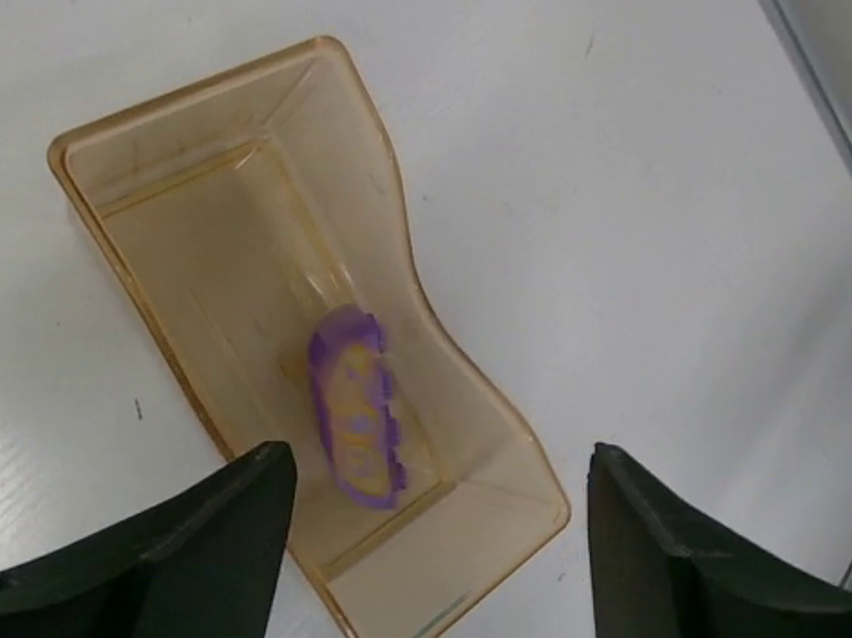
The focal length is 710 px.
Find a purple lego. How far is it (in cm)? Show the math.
Position in the image: (351, 389)
Edges: (339, 308), (370, 507)
Size in pixels = √((370 - 339)² + (507 - 308)²) = 201 px
Actual size ≈ 7.2 cm
Depth = focal length · actual size / size in pixels = 710 · 7.2 / 201 = 25.4 cm
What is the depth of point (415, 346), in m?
0.269
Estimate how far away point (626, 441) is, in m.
0.322
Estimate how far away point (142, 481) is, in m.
0.224
